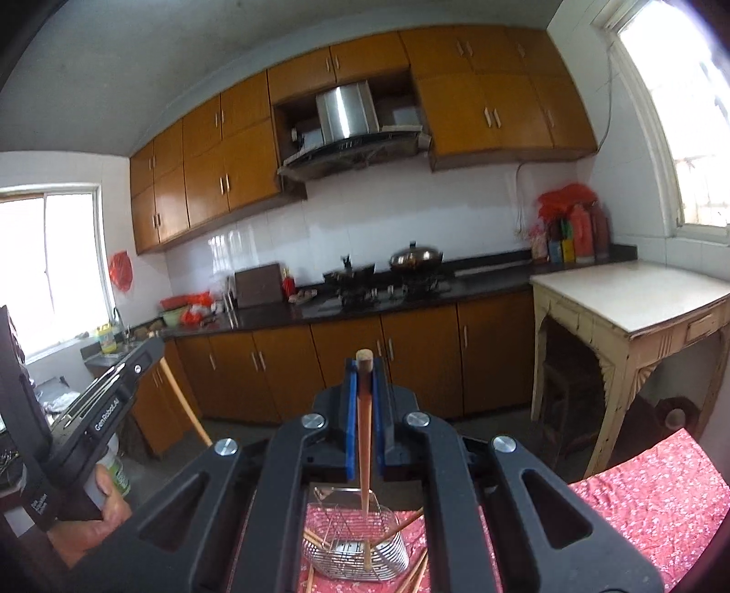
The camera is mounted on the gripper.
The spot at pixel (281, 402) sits 1554 millimeters from the camera.
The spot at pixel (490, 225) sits 1633 millimeters from the camera.
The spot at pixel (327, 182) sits 1771 millimeters from the camera.
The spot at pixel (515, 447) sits 62 millimeters from the camera.
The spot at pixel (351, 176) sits 1732 millimeters from the camera.
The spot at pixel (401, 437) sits 75 millimeters from the camera.
